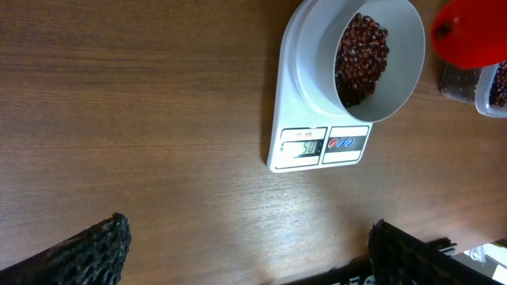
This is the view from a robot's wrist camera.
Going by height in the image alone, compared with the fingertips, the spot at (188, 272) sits lower.
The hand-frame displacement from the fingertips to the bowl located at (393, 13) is 14.2 cm right, 7.7 cm up and 22.0 cm forward.
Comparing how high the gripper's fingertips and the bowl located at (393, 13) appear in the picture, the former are lower.
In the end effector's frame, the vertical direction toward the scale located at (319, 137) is down.
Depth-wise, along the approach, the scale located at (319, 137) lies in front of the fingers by 23.0 cm.
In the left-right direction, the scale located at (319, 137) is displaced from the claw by 8.5 cm right.
